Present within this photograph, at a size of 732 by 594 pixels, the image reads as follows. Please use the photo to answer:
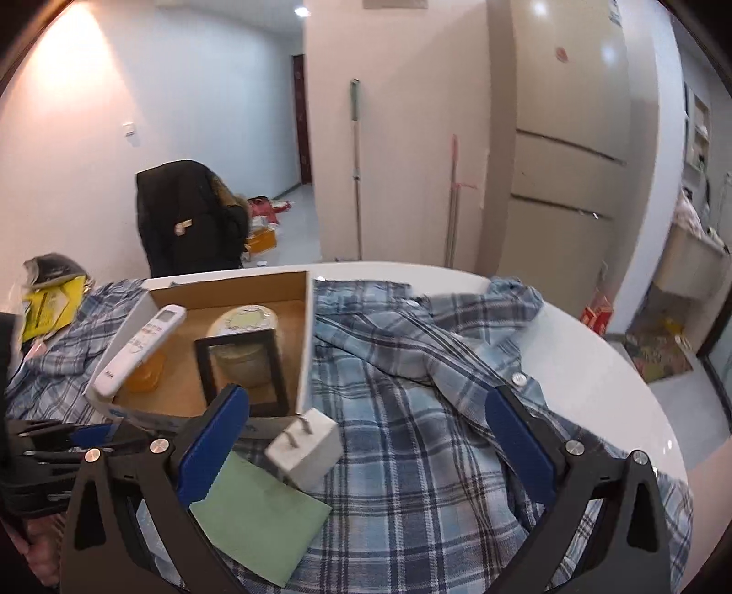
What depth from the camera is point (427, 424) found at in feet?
0.621

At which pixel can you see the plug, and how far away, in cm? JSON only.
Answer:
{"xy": [304, 446], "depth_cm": 14.7}

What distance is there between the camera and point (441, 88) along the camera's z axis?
103.3cm

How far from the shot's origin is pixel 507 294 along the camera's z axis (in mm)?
283

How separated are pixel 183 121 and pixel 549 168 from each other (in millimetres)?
2506

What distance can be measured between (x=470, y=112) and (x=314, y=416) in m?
1.474

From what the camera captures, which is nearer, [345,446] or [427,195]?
[345,446]

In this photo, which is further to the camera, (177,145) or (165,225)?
(177,145)

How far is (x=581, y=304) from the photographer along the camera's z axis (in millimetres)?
1042

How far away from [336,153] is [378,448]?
1.470 meters

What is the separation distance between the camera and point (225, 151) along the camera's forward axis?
2.229 meters

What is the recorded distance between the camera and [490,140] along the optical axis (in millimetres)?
1104

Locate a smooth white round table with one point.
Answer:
[608, 365]

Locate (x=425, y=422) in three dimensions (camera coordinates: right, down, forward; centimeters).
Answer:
(4.5, 8.6, 19.1)

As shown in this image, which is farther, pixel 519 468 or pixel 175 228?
pixel 175 228

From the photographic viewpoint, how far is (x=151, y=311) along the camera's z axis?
301 mm

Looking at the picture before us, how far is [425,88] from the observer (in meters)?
1.050

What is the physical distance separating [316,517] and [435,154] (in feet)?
4.840

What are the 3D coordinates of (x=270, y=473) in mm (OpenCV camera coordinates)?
(-69, 124, 172)
